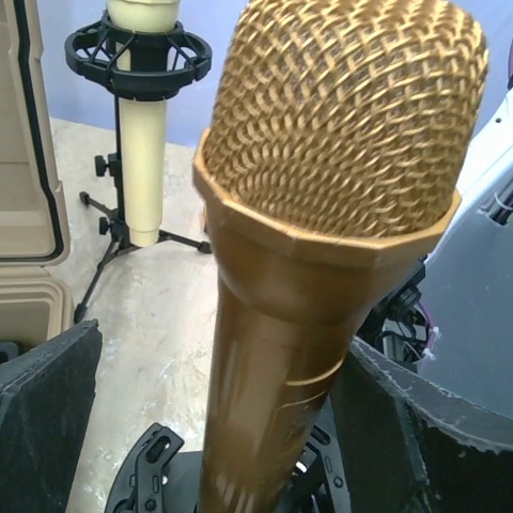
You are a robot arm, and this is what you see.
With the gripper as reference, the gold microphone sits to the right.
